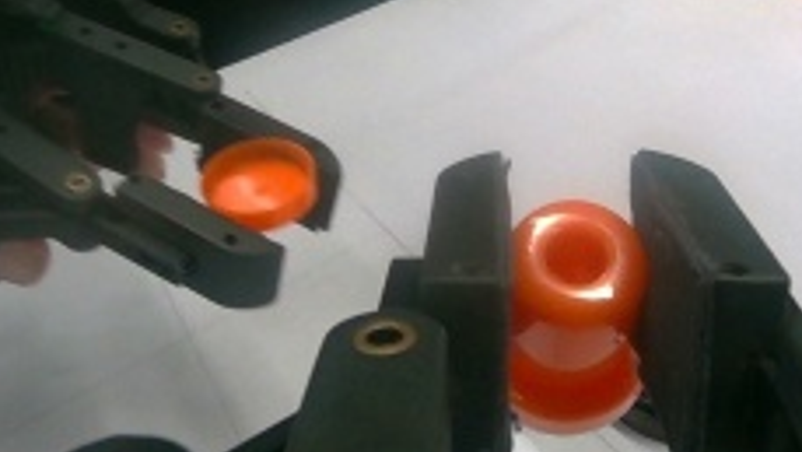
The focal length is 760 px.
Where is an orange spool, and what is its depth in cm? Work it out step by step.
Location: (579, 250)
Opposite edges: (579, 201), (579, 429)
Span in the image = 429 − 201 = 228 px
True span ≈ 2.8 cm
Distance from the camera = focal length × true span / span in the image = 760 × 2.8 / 228 = 9.3 cm
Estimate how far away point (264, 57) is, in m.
0.52
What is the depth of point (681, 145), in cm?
35.7
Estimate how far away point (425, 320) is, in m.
0.07
